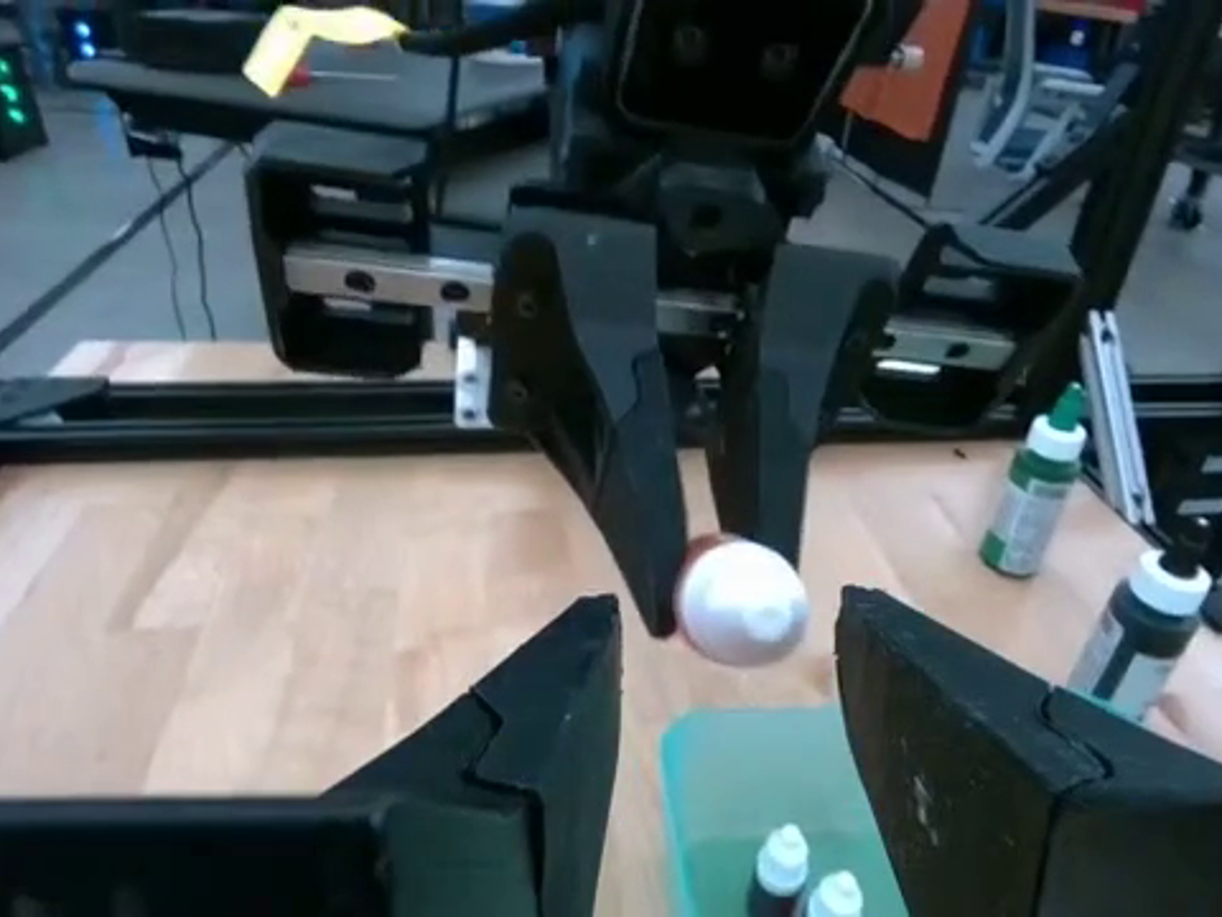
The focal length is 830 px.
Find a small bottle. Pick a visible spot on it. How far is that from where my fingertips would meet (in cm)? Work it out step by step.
Where the fingertips would meet: at (722, 612), depth: about 11.0 cm
Small bottle: at (1042, 472), depth: about 45.7 cm
Ahead = object depth - fingertip depth = 45.7 - 11.0 = 34.7 cm
Right of the fingertips: about 21.1 cm
Down from the fingertips: about -1.7 cm
Straight-line distance = sqrt(ahead^2 + right^2 + down^2) = sqrt(34.7^2 + 21.1^2 + (-1.7)^2) = 40.6 cm
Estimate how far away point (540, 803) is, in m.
0.06
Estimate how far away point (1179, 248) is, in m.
3.53
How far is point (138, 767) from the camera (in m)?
0.34
